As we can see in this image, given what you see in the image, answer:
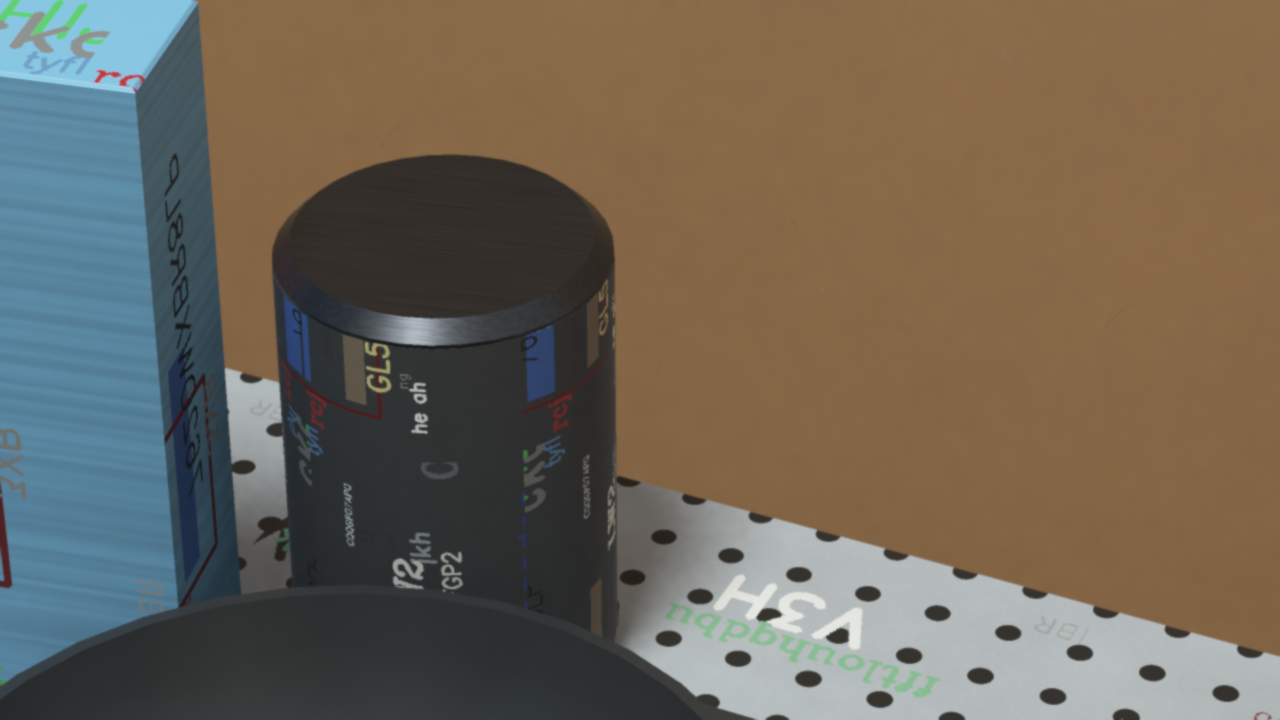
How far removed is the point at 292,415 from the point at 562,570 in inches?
2.70

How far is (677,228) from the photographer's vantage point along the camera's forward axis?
4.036 ft

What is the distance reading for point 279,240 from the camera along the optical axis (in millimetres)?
893

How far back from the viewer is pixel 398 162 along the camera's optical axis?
36.00 inches

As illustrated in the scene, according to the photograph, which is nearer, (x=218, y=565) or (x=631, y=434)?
(x=218, y=565)

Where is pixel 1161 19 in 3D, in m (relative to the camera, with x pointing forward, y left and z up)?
(1.120, -0.141, 0.092)

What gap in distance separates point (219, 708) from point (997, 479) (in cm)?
40.3

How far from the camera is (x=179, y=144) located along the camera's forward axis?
2.743ft

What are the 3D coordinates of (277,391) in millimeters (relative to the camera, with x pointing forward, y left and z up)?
(1034, 91, -8)

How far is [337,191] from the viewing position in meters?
0.90

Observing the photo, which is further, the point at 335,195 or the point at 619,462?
the point at 619,462

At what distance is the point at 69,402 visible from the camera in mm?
853

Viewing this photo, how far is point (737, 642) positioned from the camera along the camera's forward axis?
0.95 meters

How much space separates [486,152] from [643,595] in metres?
0.31

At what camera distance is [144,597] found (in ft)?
2.88

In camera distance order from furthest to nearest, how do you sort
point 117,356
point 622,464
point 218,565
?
1. point 622,464
2. point 218,565
3. point 117,356

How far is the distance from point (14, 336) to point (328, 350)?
6.7 cm
